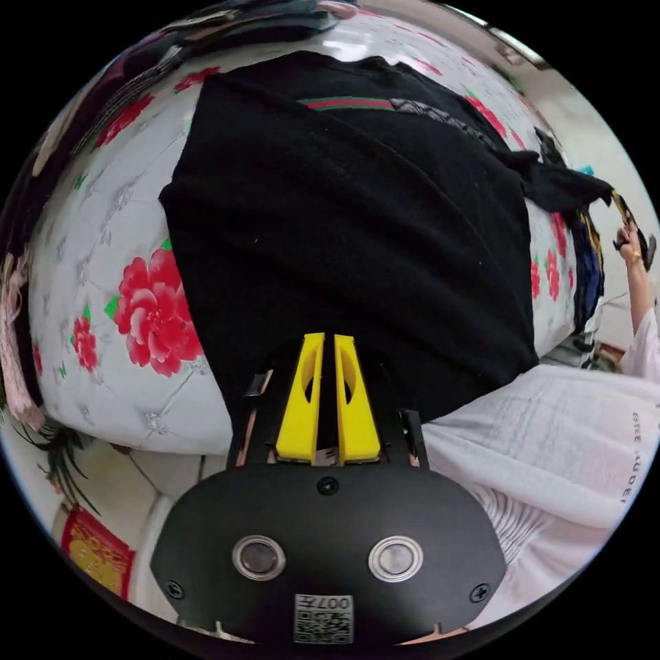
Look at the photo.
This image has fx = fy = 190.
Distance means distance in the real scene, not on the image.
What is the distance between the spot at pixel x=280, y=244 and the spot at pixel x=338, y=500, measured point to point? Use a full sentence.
The Euclidean distance from the spot at pixel x=280, y=244 to the spot at pixel x=338, y=500 measures 14.3 centimeters.
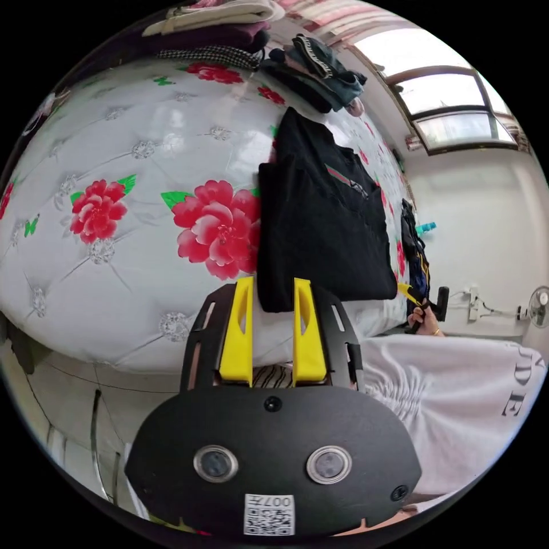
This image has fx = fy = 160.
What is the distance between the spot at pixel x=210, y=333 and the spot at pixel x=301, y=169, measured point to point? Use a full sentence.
The Euclidean distance from the spot at pixel x=210, y=333 to the spot at pixel x=301, y=169 measures 23.9 centimeters.
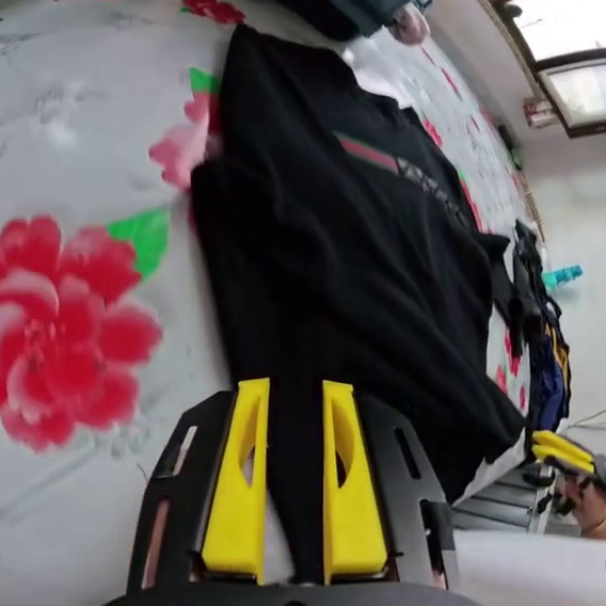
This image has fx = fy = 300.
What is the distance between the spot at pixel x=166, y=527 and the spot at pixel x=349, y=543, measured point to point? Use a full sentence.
The Euclidean distance from the spot at pixel x=166, y=527 to the spot at pixel x=349, y=543 measures 4.5 centimeters.
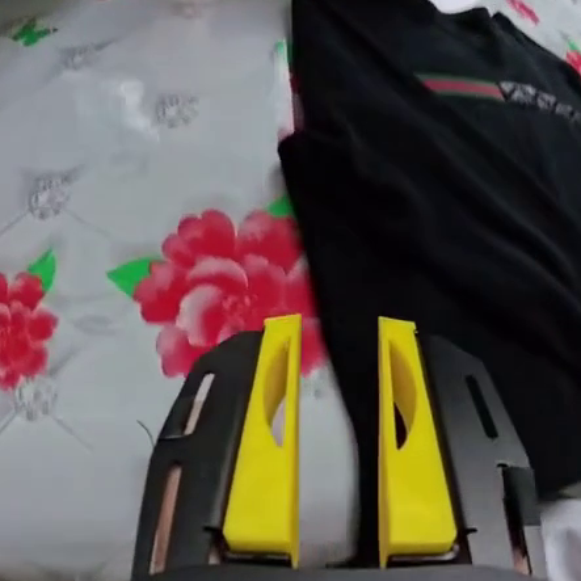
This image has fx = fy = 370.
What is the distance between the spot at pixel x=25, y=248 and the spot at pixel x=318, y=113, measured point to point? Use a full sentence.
The Euclidean distance from the spot at pixel x=25, y=248 to the spot at pixel x=318, y=113 measures 20.8 centimeters.
